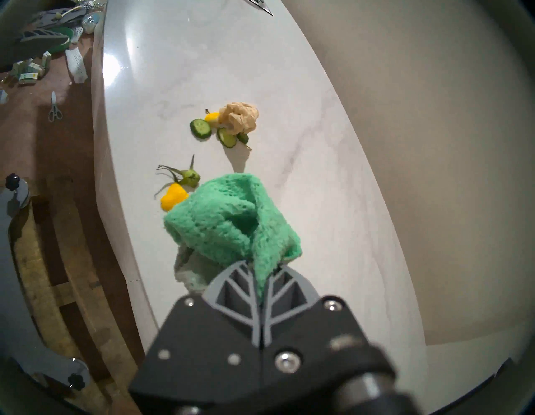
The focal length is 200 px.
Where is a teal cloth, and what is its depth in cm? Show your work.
Position in the image: (232, 214)
Opposite edges: (194, 191), (281, 264)
Span in the image = √((281 - 194)² + (264 - 191)²) = 114 px
True span ≈ 6.1 cm
Depth = focal length · true span / span in the image = 200 · 6.1 / 114 = 10.7 cm
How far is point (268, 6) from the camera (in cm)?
65.6
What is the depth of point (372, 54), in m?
0.793
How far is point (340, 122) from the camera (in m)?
0.689
